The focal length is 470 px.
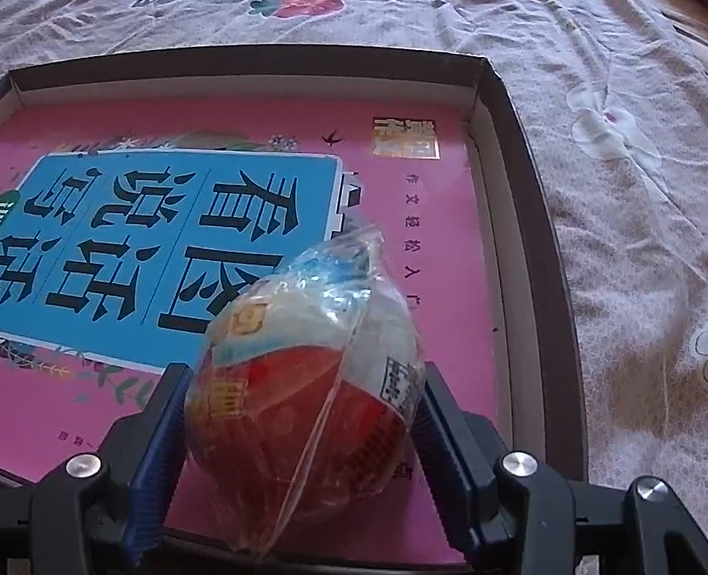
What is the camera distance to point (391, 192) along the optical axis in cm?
19.2

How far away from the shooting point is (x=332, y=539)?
0.106m

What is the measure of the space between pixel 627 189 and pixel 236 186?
184mm

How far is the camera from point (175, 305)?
0.155 metres

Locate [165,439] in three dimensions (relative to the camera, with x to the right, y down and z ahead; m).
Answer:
(-0.037, 0.031, 0.086)

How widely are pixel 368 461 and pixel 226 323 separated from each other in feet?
0.133

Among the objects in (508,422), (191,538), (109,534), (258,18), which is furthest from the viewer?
(258,18)

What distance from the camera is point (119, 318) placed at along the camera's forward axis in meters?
0.150

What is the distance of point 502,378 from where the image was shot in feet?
0.468

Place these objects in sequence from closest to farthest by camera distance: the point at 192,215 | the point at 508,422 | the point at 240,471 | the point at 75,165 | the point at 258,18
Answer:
1. the point at 240,471
2. the point at 508,422
3. the point at 192,215
4. the point at 75,165
5. the point at 258,18

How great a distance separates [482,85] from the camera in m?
0.216

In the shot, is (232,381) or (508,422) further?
(508,422)

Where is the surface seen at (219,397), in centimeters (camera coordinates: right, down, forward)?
(-2.5, 2.1, 8.5)

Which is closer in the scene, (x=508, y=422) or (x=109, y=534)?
(x=109, y=534)

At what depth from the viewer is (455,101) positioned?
0.226 m

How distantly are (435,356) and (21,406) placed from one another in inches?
5.44

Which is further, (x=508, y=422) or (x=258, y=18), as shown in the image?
(x=258, y=18)

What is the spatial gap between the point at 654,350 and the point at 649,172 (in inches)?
4.97

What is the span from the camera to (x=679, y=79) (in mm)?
277

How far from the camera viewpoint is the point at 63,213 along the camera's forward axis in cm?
18.2

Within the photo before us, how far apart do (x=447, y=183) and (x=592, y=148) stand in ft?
0.318

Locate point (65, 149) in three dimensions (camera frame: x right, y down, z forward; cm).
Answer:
(-15.5, -7.3, 21.3)

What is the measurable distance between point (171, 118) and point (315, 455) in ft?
0.679
